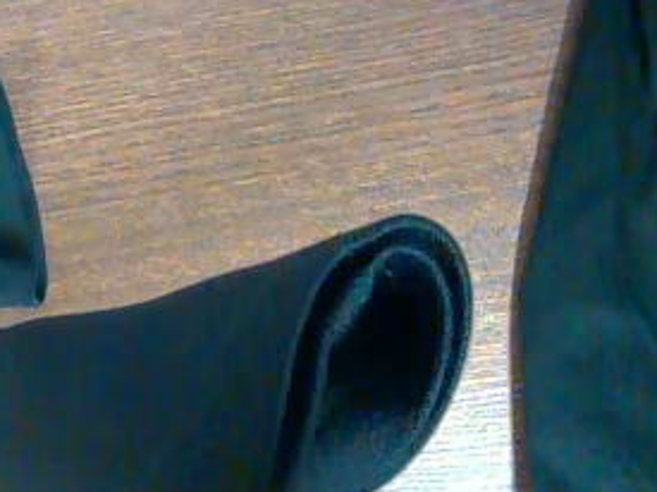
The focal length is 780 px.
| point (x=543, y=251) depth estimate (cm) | 34 |
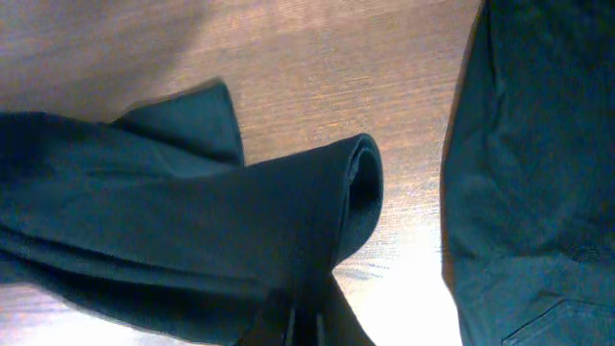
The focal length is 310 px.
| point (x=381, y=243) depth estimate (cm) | 33 |
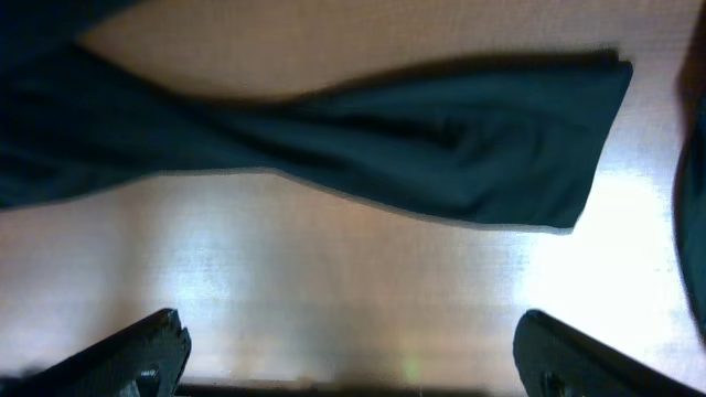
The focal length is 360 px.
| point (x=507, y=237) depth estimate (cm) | 29 |
